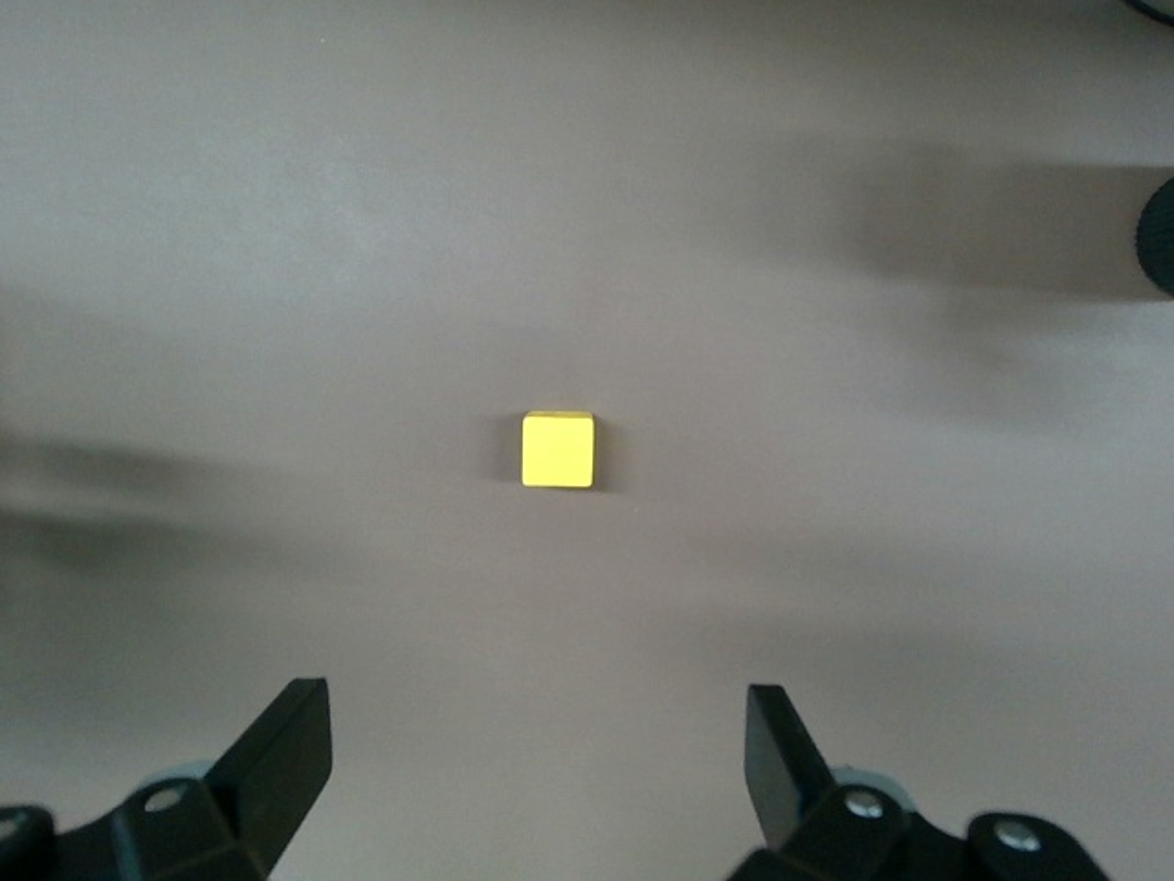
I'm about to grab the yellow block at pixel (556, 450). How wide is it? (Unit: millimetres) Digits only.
52

